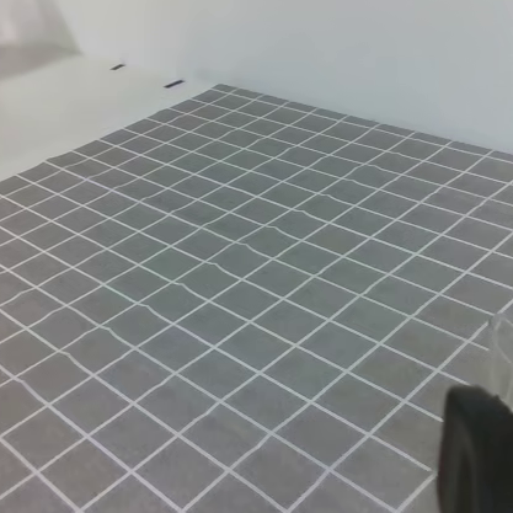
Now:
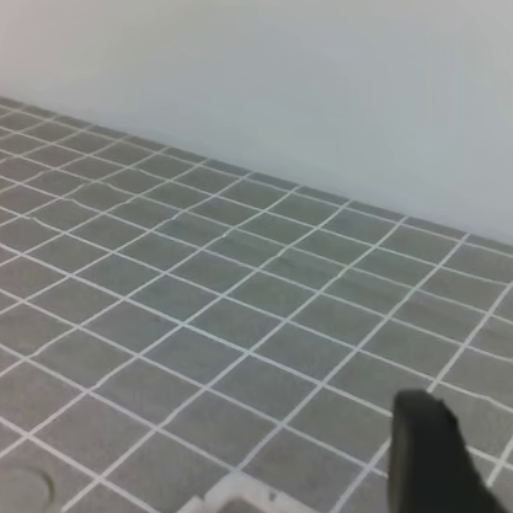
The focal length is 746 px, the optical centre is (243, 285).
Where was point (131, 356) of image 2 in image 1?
[433, 294]
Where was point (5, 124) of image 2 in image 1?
[278, 119]
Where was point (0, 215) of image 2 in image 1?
[302, 194]
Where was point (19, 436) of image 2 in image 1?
[373, 344]
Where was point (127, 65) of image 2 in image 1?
[382, 67]
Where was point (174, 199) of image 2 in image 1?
[432, 177]
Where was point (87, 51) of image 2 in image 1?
[347, 56]
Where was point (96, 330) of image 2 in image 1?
[403, 277]
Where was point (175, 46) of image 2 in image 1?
[428, 50]
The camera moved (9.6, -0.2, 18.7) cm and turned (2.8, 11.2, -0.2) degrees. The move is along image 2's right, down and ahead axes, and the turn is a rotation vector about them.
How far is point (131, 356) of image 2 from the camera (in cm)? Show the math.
In image 1: (433, 294)
Lens distortion: small
Without the rotation = (433, 294) rotated by (-2.8, -11.2, 0.2) degrees = (283, 330)
Disparity in x = 283 - 131 = 152 px
Pixels from centre = 283 - 243 = 40 px
Depth = (focal length × move right - pixels from centre × move ahead) / disparity = (746 × 9.6 - 40 × 18.7) / 152 = (7161.6 - 748) / 152 = 6413.6 / 152 = 42.2 cm
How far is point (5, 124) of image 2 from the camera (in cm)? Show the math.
In image 1: (278, 119)
Lens distortion: small
Without the rotation = (278, 119) rotated by (-2.8, -11.2, 0.2) degrees = (132, 155)
Disparity in x = 132 - 5 = 127 px
Pixels from centre = 132 - 243 = -111 px
Depth = (focal length × move right - pixels from centre × move ahead) / disparity = (746 × 9.6 - (-111) × 18.7) / 127 = (7161.6 - (-2075.7)) / 127 = 9237.3 / 127 = 72.7 cm
